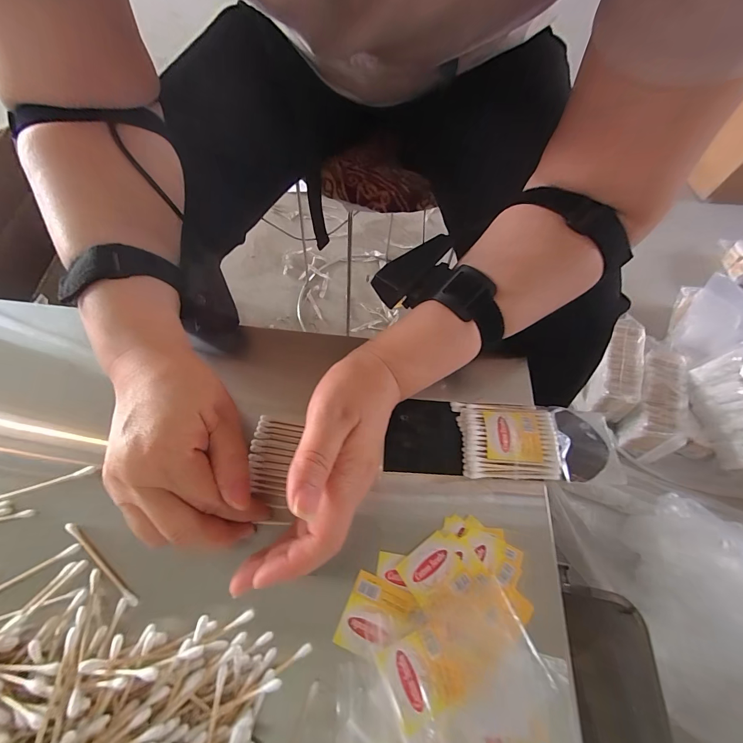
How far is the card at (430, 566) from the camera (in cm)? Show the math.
Edges: (406, 586), (461, 543)
Real size ≈ 4.7 cm
Size in pixels = √((461 - 406)² + (586 - 543)²) = 70 px
Focal length ≈ 350 px
Depth = focal length × real size / size in pixels = 350 × 4.7 / 70 = 23.5 cm
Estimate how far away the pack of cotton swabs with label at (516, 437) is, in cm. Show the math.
Edges: (451, 404), (567, 474)
Real size ≈ 10.8 cm
Size in pixels = √((567 - 451)² + (474 - 404)²) = 135 px
Depth = focal length × real size / size in pixels = 350 × 10.8 / 135 = 28.0 cm
